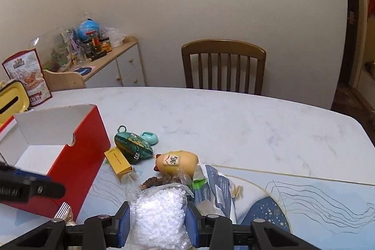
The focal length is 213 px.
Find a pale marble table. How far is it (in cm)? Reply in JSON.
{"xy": [244, 125], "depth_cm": 46.4}
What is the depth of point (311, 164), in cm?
34.7
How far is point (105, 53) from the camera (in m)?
1.000
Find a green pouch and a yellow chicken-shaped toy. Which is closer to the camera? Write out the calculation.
Green pouch: pixel (132, 144), depth ≈ 39.8 cm
Yellow chicken-shaped toy: pixel (176, 161), depth ≈ 34.8 cm
Depths: 34.8 < 39.8
Answer: yellow chicken-shaped toy
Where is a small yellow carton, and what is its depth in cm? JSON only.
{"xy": [119, 162], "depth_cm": 38.8}
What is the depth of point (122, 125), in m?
0.534
